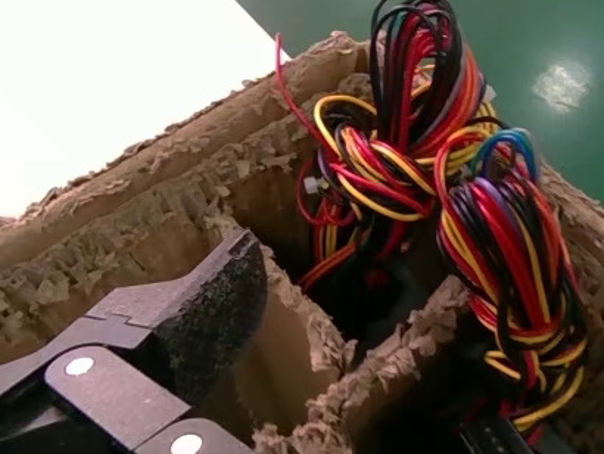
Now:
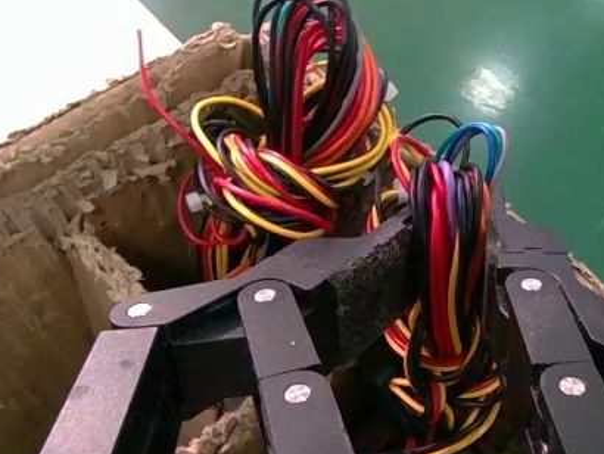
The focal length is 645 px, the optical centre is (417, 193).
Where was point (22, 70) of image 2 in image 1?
[134, 65]
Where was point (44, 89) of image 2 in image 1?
[153, 83]
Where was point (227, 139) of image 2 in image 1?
[343, 131]
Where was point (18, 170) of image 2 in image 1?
[173, 158]
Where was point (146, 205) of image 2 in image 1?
[269, 192]
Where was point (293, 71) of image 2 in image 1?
[404, 74]
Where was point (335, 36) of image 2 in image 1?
[441, 43]
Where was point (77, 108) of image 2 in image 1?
[219, 106]
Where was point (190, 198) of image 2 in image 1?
[308, 182]
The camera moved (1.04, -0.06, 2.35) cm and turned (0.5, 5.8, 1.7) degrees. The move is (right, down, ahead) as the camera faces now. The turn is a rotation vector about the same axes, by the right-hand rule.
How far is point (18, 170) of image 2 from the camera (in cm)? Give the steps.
Same point in image 1: (173, 158)
Lens distortion: small
Corrected for the turn = (173, 158) rotated by (-0.5, -5.8, -1.7) degrees = (94, 171)
Shift in x = 94 - 18 = 76 px
Pixels from centre = 94 - 417 = -323 px
Depth = (focal length × move right - pixels from centre × move ahead) / shift = (645 × 1.04 - (-323) × 2.35) / 76 = (670.8 - (-759.05)) / 76 = 1429.85 / 76 = 18.8 cm
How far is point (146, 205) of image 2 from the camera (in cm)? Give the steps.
Same point in image 1: (269, 192)
Lens distortion: small
Corrected for the turn = (269, 192) rotated by (-0.5, -5.8, -1.7) degrees = (199, 203)
Shift in x = 199 - 146 = 53 px
Pixels from centre = 199 - 417 = -218 px
Depth = (focal length × move right - pixels from centre × move ahead) / shift = (645 × 1.04 - (-218) × 2.35) / 53 = (670.8 - (-512.3)) / 53 = 1183.1 / 53 = 22.3 cm
